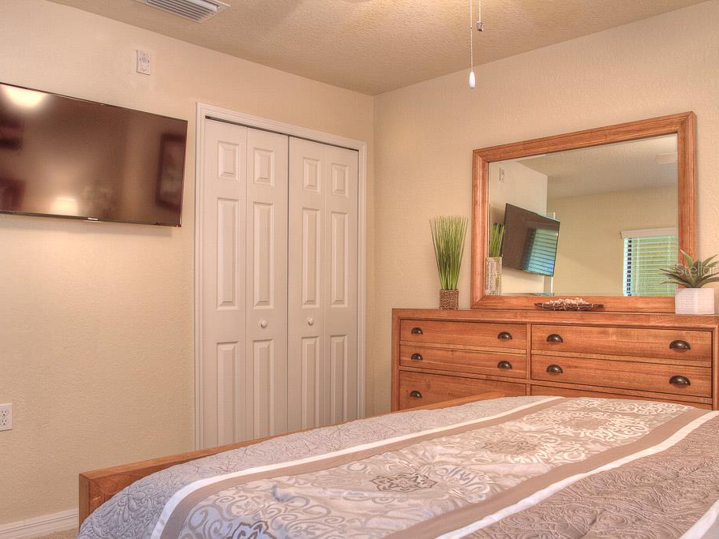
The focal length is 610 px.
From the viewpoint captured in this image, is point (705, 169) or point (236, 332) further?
point (236, 332)

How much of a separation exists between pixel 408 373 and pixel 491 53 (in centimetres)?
198

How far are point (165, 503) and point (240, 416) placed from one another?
260 centimetres

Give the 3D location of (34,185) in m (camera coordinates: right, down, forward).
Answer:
(-1.50, -0.39, 2.80)

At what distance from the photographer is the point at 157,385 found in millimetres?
3320

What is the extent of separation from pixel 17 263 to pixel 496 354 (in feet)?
7.94

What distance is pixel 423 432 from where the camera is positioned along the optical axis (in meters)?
1.56

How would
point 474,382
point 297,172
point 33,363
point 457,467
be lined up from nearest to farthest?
point 457,467, point 33,363, point 474,382, point 297,172

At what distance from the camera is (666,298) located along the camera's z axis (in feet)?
10.1

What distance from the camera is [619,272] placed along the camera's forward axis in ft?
10.6

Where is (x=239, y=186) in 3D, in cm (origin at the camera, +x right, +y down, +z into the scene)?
(-72, -50, 369)

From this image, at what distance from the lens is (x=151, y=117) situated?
127 inches

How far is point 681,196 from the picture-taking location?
305 cm

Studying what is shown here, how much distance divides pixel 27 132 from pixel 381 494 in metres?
2.52

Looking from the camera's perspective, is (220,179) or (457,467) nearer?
(457,467)

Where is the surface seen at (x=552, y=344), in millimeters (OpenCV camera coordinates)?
(960, 374, 3091)

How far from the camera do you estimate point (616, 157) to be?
331 cm

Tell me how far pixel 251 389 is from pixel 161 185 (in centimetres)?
133

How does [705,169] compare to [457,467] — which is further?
[705,169]

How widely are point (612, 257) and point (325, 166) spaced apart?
1.93 meters

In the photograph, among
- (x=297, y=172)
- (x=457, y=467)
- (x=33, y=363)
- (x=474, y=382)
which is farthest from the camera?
(x=297, y=172)

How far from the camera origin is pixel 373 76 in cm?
409

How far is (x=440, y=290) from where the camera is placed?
3872mm
